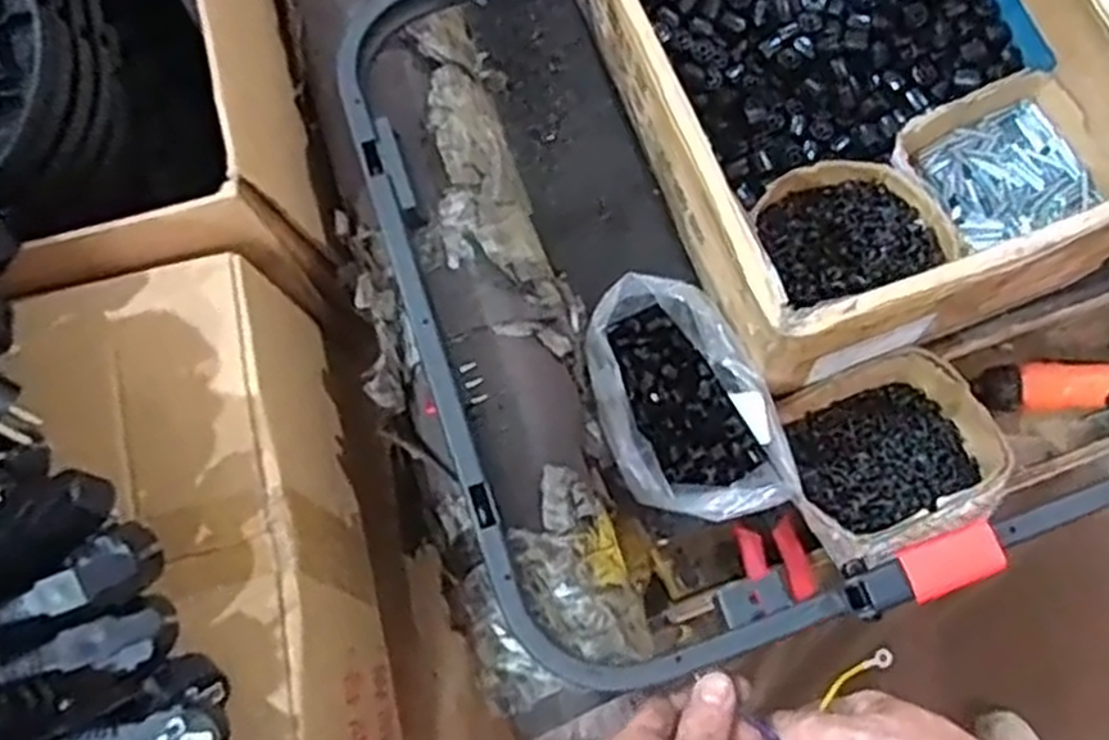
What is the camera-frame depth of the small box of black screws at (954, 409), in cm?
73.7
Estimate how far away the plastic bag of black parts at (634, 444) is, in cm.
71.6
